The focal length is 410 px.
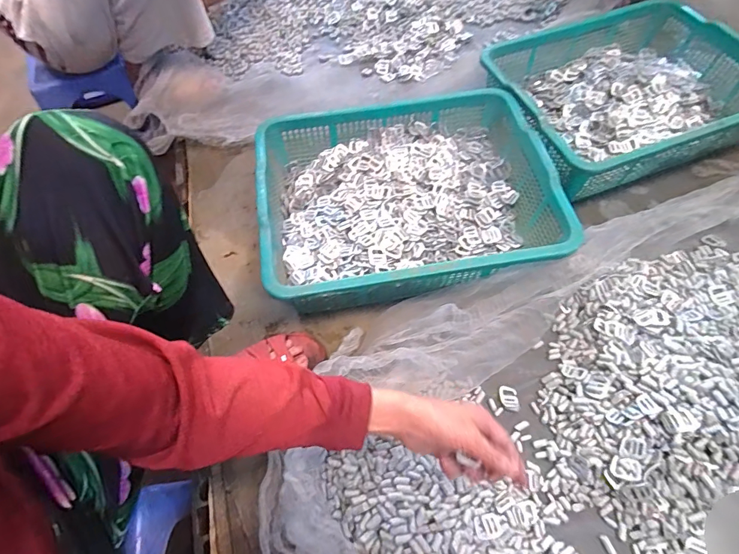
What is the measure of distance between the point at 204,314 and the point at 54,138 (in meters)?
0.226

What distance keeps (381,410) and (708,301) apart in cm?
58.0

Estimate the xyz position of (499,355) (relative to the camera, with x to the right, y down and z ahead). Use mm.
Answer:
(183, 111, 582)

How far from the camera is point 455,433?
39.8cm

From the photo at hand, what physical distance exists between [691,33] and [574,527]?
1059 millimetres

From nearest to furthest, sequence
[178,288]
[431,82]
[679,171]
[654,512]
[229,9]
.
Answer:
[178,288] → [654,512] → [679,171] → [431,82] → [229,9]

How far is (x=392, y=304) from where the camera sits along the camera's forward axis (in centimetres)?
69.0

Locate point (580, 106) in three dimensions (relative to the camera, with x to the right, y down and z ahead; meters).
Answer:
(0.456, -0.369, 0.890)

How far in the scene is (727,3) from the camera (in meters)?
1.591

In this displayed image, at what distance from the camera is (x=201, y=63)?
988mm

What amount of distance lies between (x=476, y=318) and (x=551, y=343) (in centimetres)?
14.5

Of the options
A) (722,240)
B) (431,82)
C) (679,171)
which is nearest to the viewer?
(722,240)

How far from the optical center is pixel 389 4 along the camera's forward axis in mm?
1122

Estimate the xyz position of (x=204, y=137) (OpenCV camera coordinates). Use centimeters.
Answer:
(-35.2, -29.7, 88.0)

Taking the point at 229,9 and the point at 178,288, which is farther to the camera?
the point at 229,9

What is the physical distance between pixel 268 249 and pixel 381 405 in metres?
0.317

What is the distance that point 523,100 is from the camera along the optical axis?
2.541 ft

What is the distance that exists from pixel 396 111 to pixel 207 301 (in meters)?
0.523

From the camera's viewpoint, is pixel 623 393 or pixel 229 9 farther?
pixel 229 9

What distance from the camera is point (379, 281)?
1.926 ft

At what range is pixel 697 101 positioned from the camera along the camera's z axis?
865 mm

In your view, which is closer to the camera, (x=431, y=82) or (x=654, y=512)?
(x=654, y=512)

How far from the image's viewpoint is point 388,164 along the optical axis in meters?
0.745
